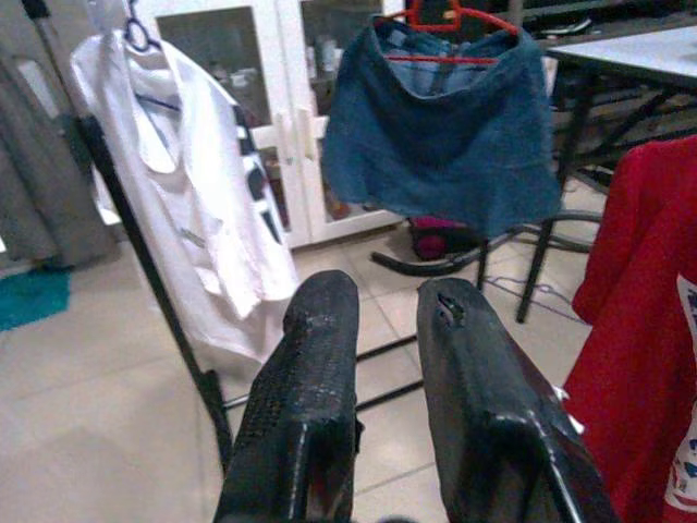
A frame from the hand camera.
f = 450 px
Q1. So is the surface at (x=106, y=49) further from the camera than 26 centimetres, would you say?
A1. Yes.

Q2. Estimate the camera's range to the surface at (x=450, y=168). I need it in cm. Roughly is fine. Don't use digits.
A2. Seventy-four centimetres.

Q3. Which one is deeper in the image, the surface at (x=198, y=173) or the surface at (x=384, y=110)?
A3. The surface at (x=384, y=110).

Q4. What is the distance between the surface at (x=384, y=110) and the surface at (x=450, y=168), measured point to point (cm)? Roughly is fine. Don't use digits.
A4. Fifteen centimetres.

Q5. Between the surface at (x=52, y=460) and the surface at (x=198, y=173), what's the distance (cm)? Roughly is fine. Don't use digits.
A5. Seventy-five centimetres.

